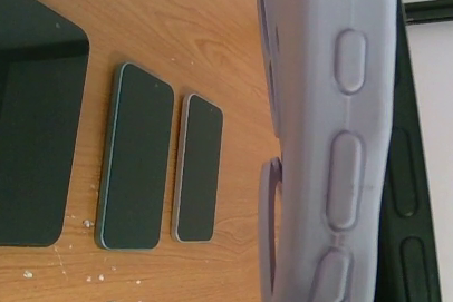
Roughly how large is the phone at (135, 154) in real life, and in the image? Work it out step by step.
Real size ≈ 14.6 cm
Opposite edges: (126, 248), (145, 70)
Size in pixels = √((145 - 126)² + (248 - 70)²) = 179 px
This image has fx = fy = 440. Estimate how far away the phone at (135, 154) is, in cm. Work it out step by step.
Depth = focal length × real size / size in pixels = 440 × 14.6 / 179 = 35.9 cm
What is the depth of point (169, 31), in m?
0.408
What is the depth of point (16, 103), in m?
0.250
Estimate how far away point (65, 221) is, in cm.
29.4
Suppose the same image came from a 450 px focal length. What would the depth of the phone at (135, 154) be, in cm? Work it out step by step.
Depth = focal length × real size / size in pixels = 450 × 14.6 / 179 = 36.7 cm
